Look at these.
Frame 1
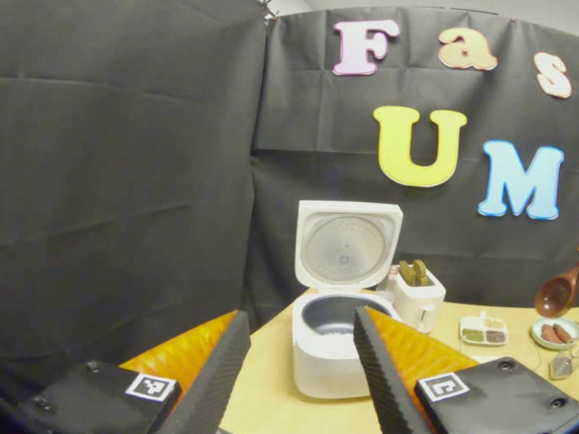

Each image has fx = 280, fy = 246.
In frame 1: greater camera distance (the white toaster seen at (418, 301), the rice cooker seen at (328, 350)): white toaster
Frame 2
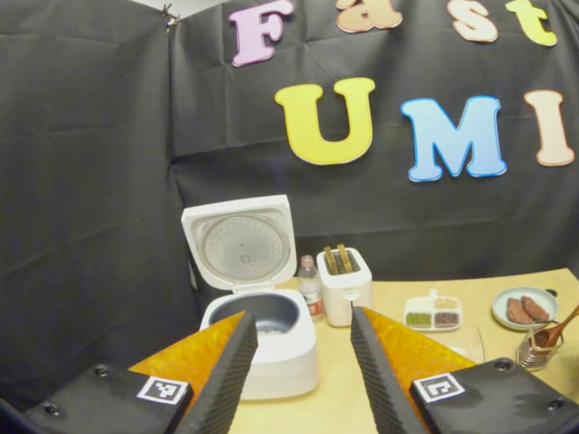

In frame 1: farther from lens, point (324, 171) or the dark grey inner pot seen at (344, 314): point (324, 171)
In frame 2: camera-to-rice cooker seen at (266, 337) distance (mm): 486
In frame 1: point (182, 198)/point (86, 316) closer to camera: point (86, 316)
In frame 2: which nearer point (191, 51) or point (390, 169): point (390, 169)
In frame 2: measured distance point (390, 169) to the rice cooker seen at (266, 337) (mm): 734
